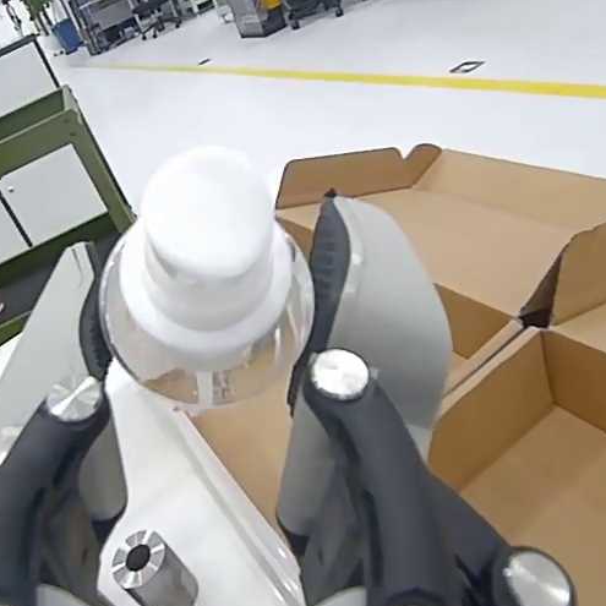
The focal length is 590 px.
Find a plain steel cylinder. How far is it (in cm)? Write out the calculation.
Pixel: (145, 566)
Endpoints: (134, 599), (176, 556)
Size in pixels = √((176 − 134)² + (599 − 556)²) = 60 px
Actual size ≈ 3.5 cm
Distance from the camera = focal length × actual size ÷ size in pixels = 590 × 3.5 ÷ 60 = 34.4 cm
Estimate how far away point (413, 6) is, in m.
3.697
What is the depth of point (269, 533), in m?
0.293
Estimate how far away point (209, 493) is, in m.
0.442
